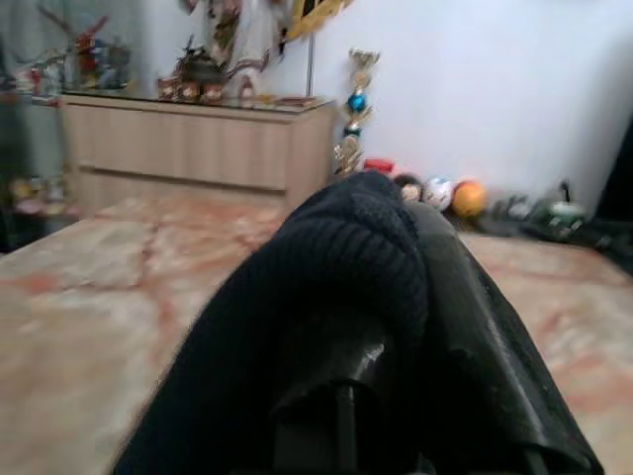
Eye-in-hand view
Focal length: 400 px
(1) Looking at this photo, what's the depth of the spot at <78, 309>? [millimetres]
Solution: 398
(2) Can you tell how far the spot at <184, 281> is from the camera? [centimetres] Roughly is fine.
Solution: 47
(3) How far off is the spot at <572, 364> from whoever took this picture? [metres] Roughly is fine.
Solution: 0.37
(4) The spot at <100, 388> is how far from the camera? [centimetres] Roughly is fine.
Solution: 30
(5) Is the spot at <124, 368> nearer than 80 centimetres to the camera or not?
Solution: yes
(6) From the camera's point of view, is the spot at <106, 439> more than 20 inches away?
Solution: no
